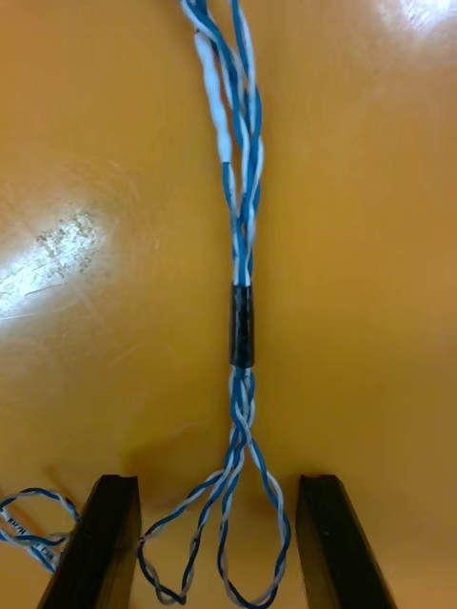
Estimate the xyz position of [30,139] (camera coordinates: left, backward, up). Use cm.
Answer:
(4.1, -8.1, 3.6)

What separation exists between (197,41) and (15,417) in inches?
4.00

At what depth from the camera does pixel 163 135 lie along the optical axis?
0.257ft

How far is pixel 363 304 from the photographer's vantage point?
8.5 cm

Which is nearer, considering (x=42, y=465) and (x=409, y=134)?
(x=409, y=134)

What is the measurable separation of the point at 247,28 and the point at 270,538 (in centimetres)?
12.6

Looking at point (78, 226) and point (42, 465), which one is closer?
point (78, 226)

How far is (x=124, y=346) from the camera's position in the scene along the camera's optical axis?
94 millimetres

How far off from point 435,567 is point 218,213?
0.12 m

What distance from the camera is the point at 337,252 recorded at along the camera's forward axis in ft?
0.27

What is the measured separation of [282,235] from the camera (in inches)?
3.25

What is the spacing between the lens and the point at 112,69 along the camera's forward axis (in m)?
0.07

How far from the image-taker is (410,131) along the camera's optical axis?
7.4 cm

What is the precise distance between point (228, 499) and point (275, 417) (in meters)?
0.03

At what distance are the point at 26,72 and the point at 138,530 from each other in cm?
11.4

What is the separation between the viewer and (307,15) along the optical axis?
7.0 cm

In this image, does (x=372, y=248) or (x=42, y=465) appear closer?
(x=372, y=248)

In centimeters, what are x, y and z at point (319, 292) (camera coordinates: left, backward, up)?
(-2.3, -8.6, 0.3)

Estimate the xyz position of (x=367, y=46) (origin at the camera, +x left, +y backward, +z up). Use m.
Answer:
(-0.028, -0.071, 0.049)

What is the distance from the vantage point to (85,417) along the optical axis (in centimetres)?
10.1

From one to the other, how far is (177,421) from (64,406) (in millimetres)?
31
